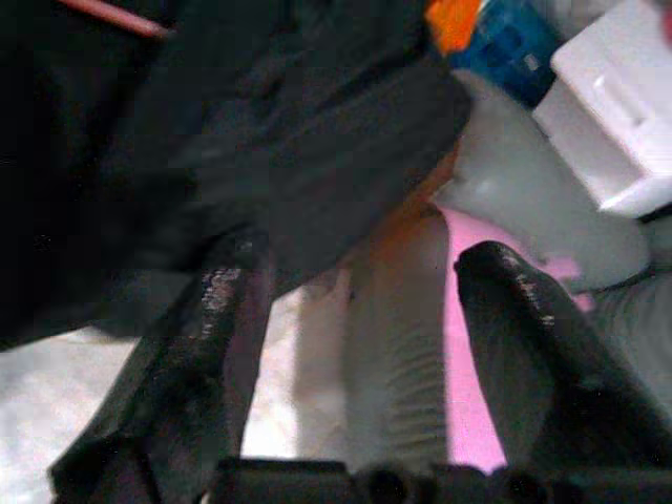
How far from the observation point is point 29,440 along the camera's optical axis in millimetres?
611

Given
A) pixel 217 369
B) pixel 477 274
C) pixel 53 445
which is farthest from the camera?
pixel 53 445

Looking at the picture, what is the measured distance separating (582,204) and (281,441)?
73.5 centimetres

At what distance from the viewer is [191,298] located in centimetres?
7.1

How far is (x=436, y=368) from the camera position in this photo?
2.032ft

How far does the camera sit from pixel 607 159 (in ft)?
2.774

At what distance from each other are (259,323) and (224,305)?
0.015 metres

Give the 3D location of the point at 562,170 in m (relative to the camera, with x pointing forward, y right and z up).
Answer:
(0.819, 0.436, 0.144)

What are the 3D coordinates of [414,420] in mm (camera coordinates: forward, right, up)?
(624, 115, -256)

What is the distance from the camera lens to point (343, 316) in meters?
1.012

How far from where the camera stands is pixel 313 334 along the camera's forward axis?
0.948m

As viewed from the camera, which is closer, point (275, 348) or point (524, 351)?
point (524, 351)

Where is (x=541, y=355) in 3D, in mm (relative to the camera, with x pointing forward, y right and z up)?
(65, 32, -17)

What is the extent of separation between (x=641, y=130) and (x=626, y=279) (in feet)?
1.041

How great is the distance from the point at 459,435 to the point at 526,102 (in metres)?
0.797

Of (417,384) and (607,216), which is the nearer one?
(417,384)

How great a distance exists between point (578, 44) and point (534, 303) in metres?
0.989

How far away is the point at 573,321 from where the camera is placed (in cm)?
6.7

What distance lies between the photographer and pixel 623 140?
31.47 inches

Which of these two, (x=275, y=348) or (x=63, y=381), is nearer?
(x=63, y=381)

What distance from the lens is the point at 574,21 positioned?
0.948 metres

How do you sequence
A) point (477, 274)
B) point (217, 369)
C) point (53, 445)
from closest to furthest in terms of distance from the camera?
1. point (217, 369)
2. point (477, 274)
3. point (53, 445)
